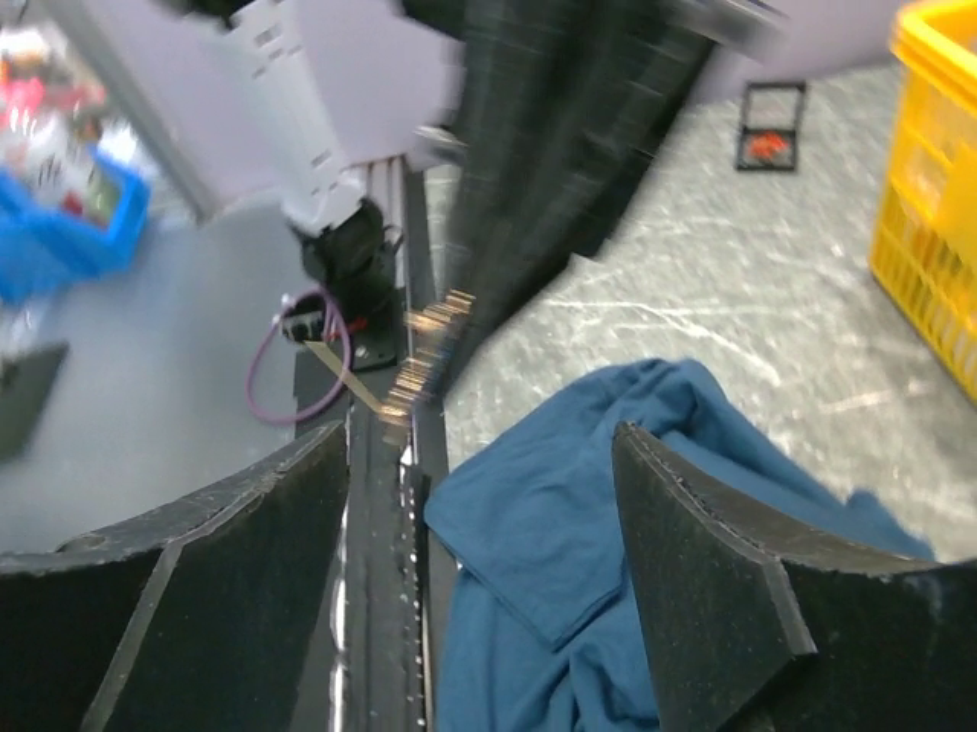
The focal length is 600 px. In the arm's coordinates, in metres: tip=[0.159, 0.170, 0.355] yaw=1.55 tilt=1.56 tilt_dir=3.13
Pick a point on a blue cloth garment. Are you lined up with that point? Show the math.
Blue cloth garment: at (544, 648)
Going straight down, the gripper lands at: (585, 689)
Error right in the picture: about -0.030 m
Error up in the picture: about 0.033 m
Picture right, in the arm's axes = (cos(yaw), sin(yaw)) = (cos(1.55), sin(1.55)) = (0.021, 1.000)
Picture up, in the arm's axes = (-sin(yaw), cos(yaw)) = (-1.000, 0.021)
Move = error right * picture right + error up * picture up = -0.030 * (0.021, 1.000) + 0.033 * (-1.000, 0.021) = (-0.034, -0.029) m
Target = tip + move = (0.159, 0.170) + (-0.034, -0.029) = (0.125, 0.141) m
Length of the move = sqrt((-0.034)^2 + (-0.029)^2) = 0.045 m
Lined up (within 0.02 m)? 0.045 >= 0.02, so no
